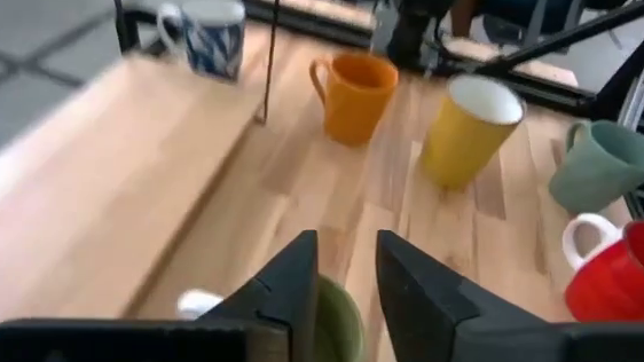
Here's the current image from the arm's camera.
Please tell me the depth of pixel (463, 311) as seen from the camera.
The depth of pixel (463, 311) is 62 mm.

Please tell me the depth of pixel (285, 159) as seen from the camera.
The depth of pixel (285, 159) is 476 mm.

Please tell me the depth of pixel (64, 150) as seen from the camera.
The depth of pixel (64, 150) is 364 mm.

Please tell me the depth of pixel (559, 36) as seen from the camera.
The depth of pixel (559, 36) is 597 mm.

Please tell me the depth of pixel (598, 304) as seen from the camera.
The depth of pixel (598, 304) is 358 mm.

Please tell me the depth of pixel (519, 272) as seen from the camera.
The depth of pixel (519, 272) is 421 mm.

